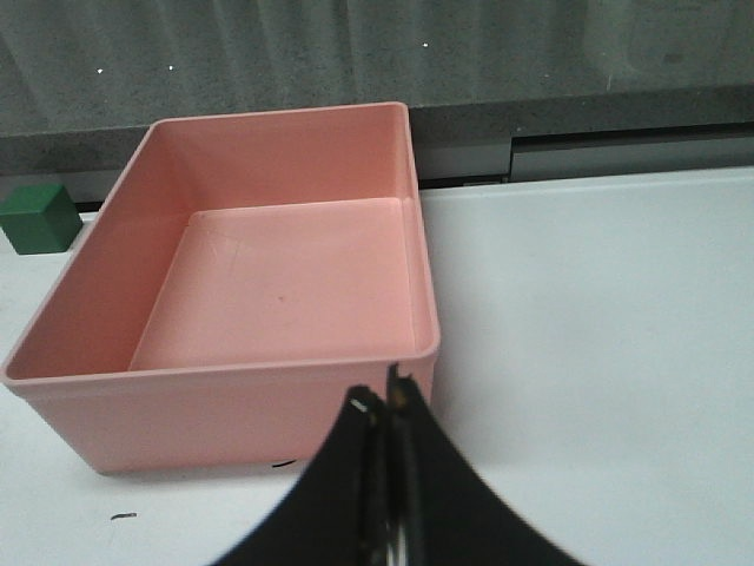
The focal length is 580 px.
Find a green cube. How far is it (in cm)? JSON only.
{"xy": [40, 221], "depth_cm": 54.3}
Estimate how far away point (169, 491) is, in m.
0.363
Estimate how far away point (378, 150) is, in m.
0.559
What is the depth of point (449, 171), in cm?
61.0
